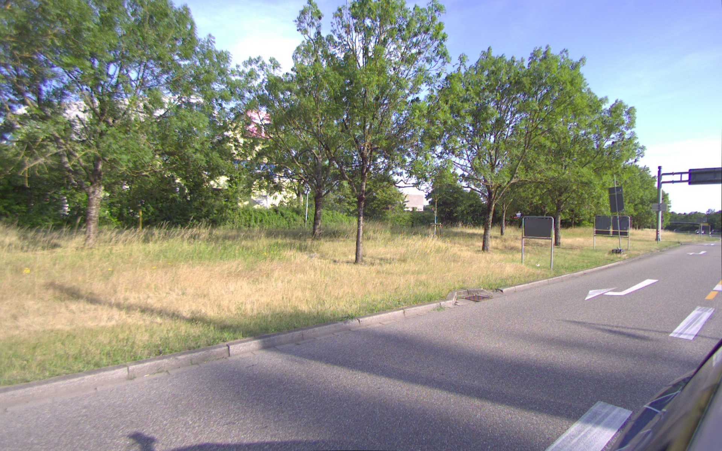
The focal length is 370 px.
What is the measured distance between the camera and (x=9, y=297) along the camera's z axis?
651 cm

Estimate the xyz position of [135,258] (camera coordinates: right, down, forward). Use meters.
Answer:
(-6.09, 1.00, 10.30)

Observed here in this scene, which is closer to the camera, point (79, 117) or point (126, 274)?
point (126, 274)

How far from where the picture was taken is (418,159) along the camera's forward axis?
12.4 meters

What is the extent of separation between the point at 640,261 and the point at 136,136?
1957 centimetres

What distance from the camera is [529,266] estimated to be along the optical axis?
38.3 ft

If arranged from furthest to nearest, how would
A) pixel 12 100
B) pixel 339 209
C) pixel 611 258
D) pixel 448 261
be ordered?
pixel 339 209, pixel 611 258, pixel 448 261, pixel 12 100

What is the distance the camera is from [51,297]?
684 centimetres

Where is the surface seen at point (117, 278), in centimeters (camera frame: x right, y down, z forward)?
(-530, 123, 829)

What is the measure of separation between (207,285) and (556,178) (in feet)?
60.1

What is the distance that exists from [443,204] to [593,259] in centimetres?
3136

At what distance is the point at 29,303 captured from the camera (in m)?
6.42

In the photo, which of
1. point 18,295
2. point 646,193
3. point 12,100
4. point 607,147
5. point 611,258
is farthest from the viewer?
point 646,193

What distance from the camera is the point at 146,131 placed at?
13359 millimetres

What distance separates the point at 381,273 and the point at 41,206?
2353cm

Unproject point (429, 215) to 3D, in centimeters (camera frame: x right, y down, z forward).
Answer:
(879, -59, 4458)

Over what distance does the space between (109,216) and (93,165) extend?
45.6 feet

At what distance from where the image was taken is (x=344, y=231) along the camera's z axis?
76.1 ft

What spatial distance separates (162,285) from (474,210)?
4727 centimetres

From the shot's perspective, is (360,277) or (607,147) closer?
(360,277)

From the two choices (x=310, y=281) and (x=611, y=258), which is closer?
(x=310, y=281)

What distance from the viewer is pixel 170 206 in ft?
88.0

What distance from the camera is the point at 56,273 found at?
8.42 m
